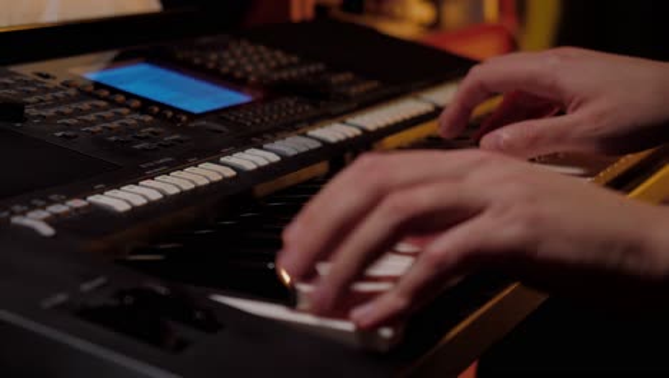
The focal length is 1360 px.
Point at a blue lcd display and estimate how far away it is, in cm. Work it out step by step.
Position in the image: (169, 88)
Edges: (86, 73), (252, 99)
Size in the image = √((252 − 86)² + (99 − 73)²) = 168 px
Actual size ≈ 8.5 cm
Distance = focal length × actual size / size in the image = 1360 × 8.5 / 168 = 68.8 cm
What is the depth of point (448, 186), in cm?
47.5
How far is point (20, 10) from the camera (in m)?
0.68
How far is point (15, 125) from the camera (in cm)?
60.2
